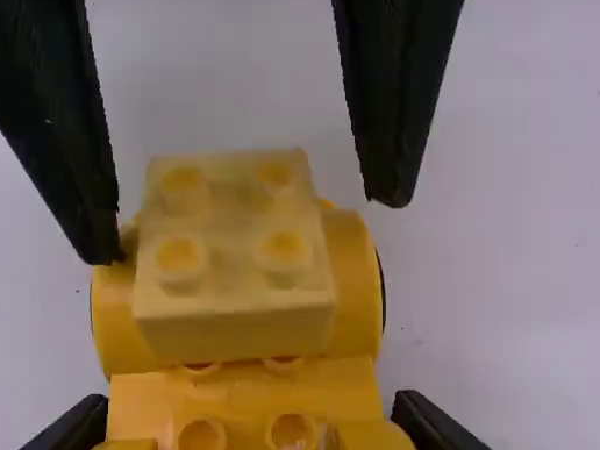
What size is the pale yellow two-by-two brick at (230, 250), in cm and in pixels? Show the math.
Physical size ≈ 3.9 cm
Edges: (223, 154), (238, 359)
Size in the image = sqrt((238 - 223)^2 + (359 - 154)^2) = 206 px
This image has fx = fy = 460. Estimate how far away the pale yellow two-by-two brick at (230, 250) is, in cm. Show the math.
Distance = focal length * physical size / size in the image = 460 * 3.9 / 206 = 8.7 cm
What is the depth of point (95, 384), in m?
0.107
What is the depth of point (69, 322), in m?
0.115
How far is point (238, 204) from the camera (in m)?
0.084
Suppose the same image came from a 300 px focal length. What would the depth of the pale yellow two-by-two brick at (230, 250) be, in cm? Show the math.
Distance = focal length * physical size / size in the image = 300 * 3.9 / 206 = 5.7 cm
